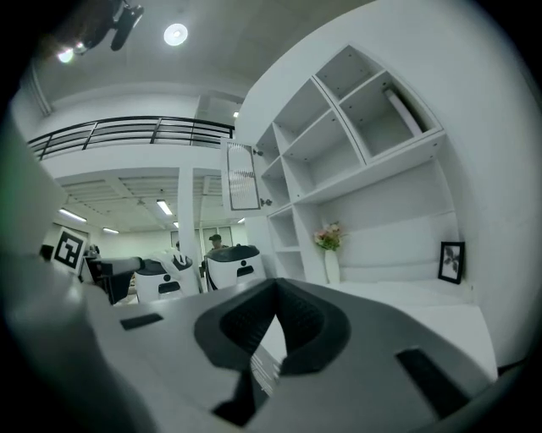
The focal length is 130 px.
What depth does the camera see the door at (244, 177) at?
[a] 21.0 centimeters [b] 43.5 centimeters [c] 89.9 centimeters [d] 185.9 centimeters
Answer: [c]
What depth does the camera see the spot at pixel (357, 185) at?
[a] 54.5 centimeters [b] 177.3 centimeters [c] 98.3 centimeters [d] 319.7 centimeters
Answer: [a]
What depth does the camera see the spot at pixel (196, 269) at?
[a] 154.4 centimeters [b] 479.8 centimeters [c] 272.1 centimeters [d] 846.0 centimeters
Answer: [a]
